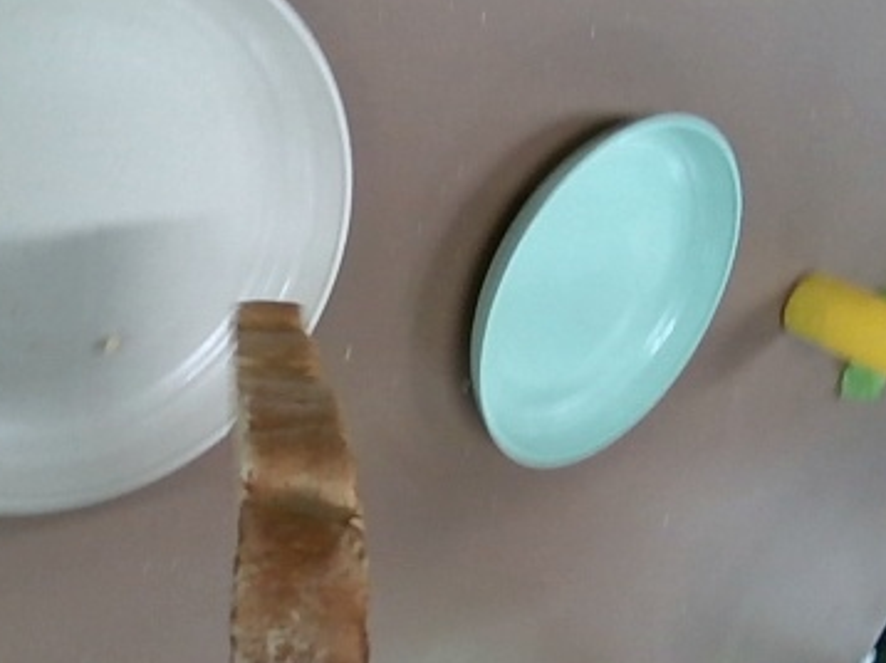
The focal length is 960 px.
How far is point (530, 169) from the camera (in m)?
0.463
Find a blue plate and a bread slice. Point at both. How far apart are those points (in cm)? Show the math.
Blue plate: pixel (615, 260), depth: about 53.3 cm
Bread slice: pixel (300, 582), depth: about 11.9 cm
Offset across the image: about 16.8 cm
Depth offset = 53.3 - 11.9 = 41.4 cm
Total distance = sqrt(offset across the image^2 + depth offset^2) = sqrt(16.8^2 + 41.4^2) = 44.7 cm
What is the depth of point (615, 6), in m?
0.448
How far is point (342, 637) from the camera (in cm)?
11.7
